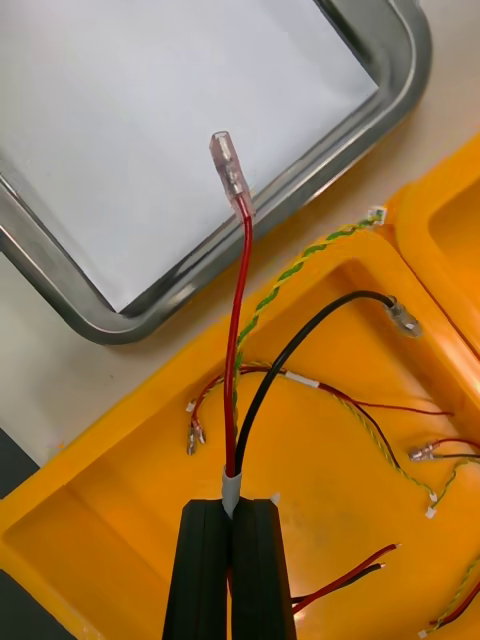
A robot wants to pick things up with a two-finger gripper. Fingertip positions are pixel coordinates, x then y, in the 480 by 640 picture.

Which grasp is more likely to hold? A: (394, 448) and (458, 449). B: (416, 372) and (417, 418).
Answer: A

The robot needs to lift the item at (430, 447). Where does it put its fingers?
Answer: [[423, 427], [427, 470]]

